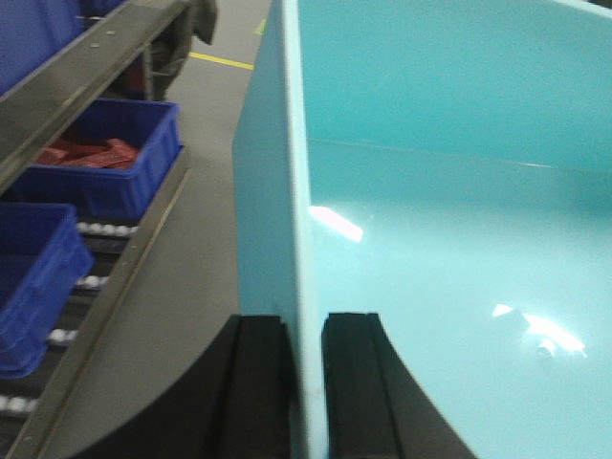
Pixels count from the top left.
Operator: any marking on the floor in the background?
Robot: Yes, there's a thin yellow line on the floor near the top.
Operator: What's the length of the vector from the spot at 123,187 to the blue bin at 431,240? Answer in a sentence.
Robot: The Euclidean distance from the spot at 123,187 to the blue bin at 431,240 measures 103.4 cm.
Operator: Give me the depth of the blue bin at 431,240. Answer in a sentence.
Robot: The distance between the lens and the blue bin at 431,240 is 23.6 cm.
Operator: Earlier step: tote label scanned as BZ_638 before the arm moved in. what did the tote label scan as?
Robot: It scanned as BZ_638.
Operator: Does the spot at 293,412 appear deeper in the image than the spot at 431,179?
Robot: no
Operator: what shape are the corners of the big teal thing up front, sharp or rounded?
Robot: Its visible upper left corner is gently rounded.
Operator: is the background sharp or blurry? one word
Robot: Blurry
